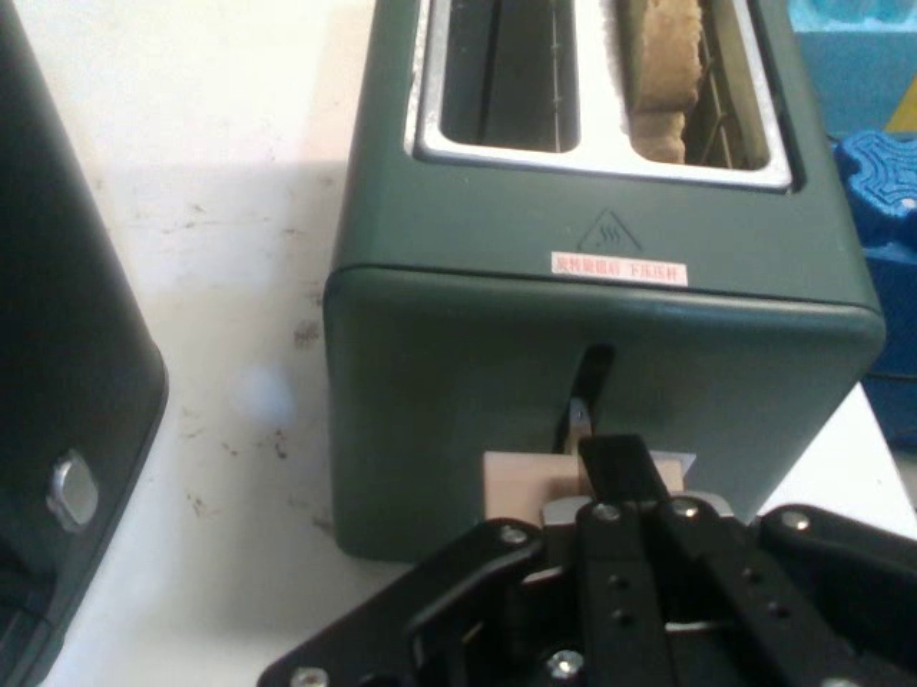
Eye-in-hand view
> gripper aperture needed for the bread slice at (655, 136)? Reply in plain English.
The real-world width of the bread slice at (655, 136) is close to 13mm.
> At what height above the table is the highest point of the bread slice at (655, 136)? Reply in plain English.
The top of the bread slice at (655, 136) is 164mm above the table.
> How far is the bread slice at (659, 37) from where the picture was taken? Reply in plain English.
In this image, the depth of the bread slice at (659, 37) is roughly 203mm.
